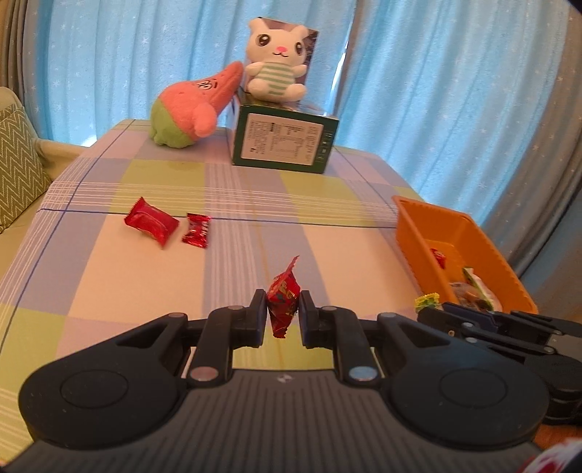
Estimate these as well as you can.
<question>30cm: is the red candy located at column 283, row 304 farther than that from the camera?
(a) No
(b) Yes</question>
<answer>(a)</answer>
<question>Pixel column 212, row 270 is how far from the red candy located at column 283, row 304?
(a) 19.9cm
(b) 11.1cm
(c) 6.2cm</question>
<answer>(a)</answer>
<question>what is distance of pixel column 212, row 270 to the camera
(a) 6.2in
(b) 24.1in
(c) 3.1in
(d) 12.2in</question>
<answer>(d)</answer>
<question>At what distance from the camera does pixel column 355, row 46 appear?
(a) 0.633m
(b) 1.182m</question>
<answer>(a)</answer>
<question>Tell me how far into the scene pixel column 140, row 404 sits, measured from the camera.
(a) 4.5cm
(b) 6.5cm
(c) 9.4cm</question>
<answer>(a)</answer>
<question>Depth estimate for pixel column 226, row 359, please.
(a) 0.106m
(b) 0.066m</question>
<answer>(b)</answer>
